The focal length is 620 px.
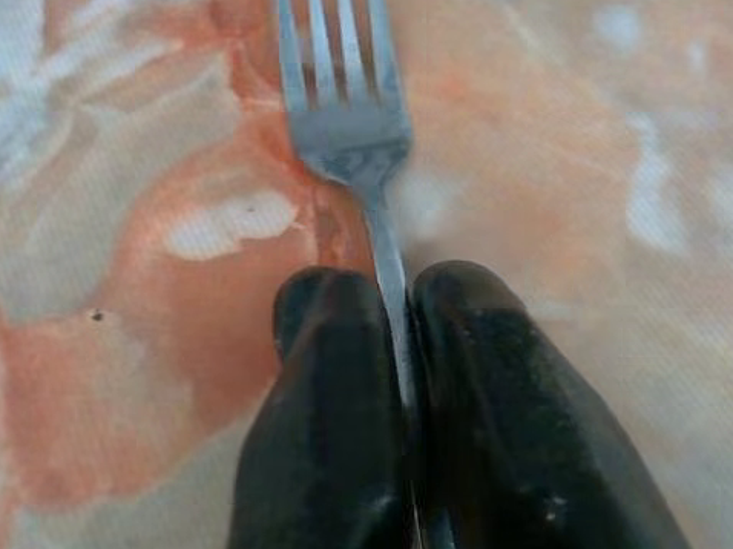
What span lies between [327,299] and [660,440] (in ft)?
0.188

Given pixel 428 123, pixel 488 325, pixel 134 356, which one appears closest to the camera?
pixel 488 325

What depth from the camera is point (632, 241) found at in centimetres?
11.7

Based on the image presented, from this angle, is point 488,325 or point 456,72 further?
point 456,72

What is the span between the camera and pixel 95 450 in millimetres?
95

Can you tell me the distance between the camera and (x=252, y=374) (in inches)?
4.17

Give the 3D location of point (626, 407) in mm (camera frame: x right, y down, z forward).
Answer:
(42, 22, 102)

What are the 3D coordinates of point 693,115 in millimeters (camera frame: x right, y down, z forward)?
(68, -33, 133)

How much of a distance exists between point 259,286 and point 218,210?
17mm

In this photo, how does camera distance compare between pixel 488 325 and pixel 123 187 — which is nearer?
pixel 488 325

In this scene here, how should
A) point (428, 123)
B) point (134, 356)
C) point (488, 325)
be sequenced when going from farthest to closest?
1. point (428, 123)
2. point (134, 356)
3. point (488, 325)

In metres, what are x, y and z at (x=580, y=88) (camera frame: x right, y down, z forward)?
(0.045, -0.039, 0.133)

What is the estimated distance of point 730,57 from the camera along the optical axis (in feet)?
0.466

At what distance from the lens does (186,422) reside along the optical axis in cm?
9.9

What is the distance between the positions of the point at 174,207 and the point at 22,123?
0.040 m

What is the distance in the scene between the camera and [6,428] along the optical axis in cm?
9.5

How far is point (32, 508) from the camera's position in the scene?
0.299 feet

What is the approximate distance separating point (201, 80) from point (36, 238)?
1.86 inches

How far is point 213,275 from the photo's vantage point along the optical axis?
0.365 ft

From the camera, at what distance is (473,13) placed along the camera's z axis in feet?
0.453

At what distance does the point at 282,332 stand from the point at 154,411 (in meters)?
0.025

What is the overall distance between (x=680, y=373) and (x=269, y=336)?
7.0 centimetres
